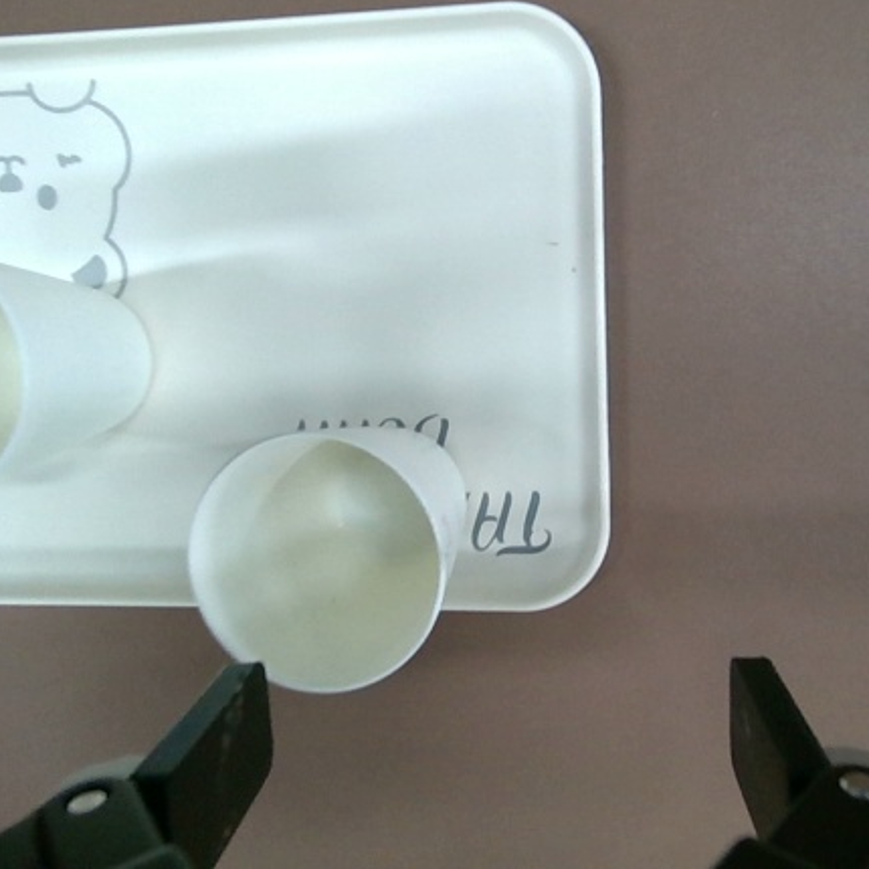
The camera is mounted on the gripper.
Question: Tell me if the cup near [23, 362] is further right than the fingers. Yes or no?
Answer: no

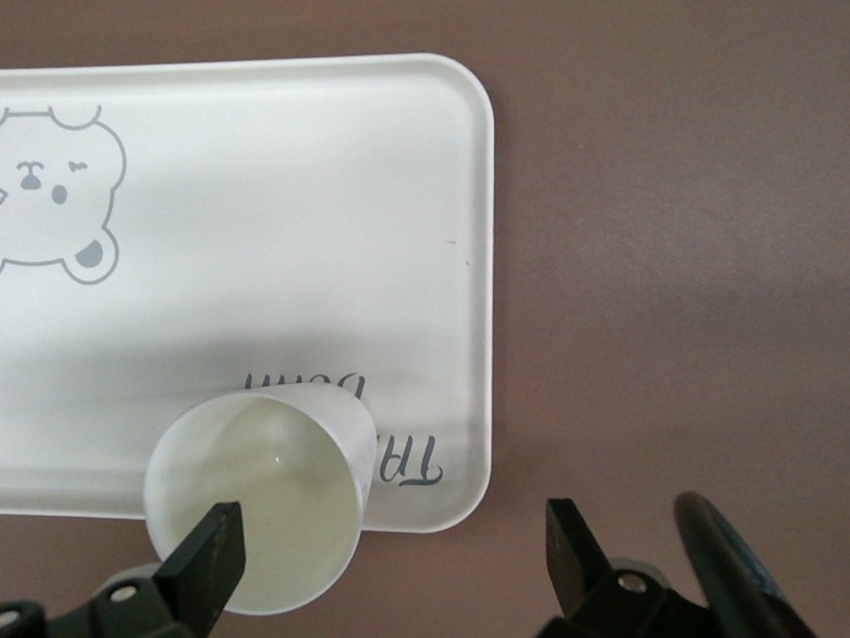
Question: Tell me if the cup is further right than the fingers. Yes or no?
Answer: no

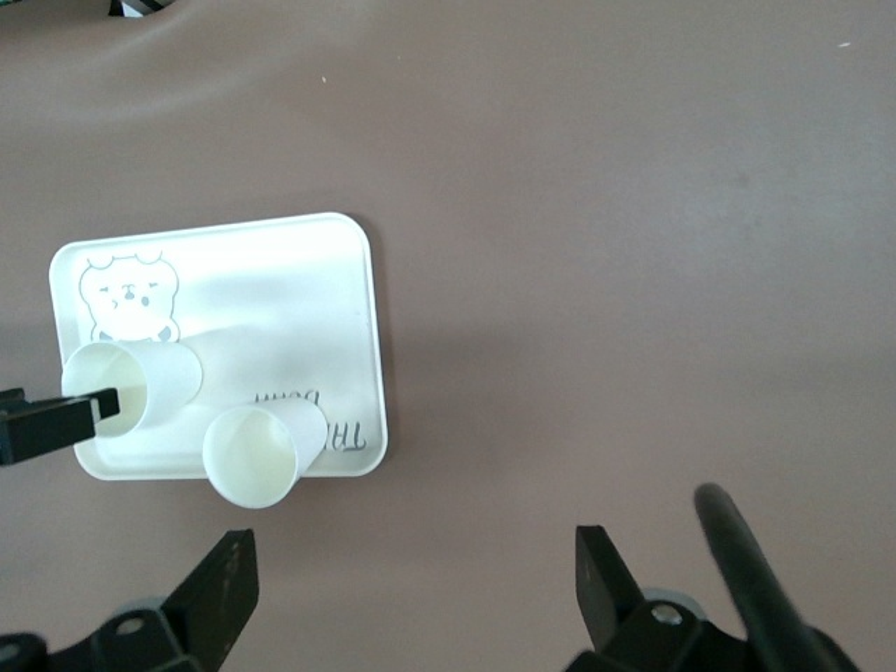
Question: Tell me if the cup near [157, 377] is further right than the fingers. Yes or no?
Answer: no

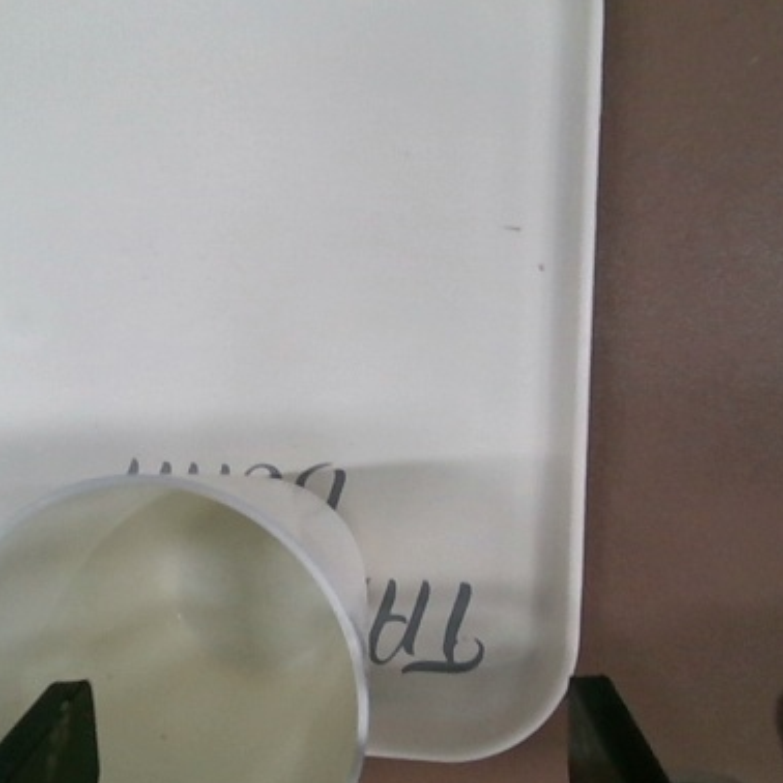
Question: Tell me if the cup is further right than the fingers. Yes or no?
Answer: no

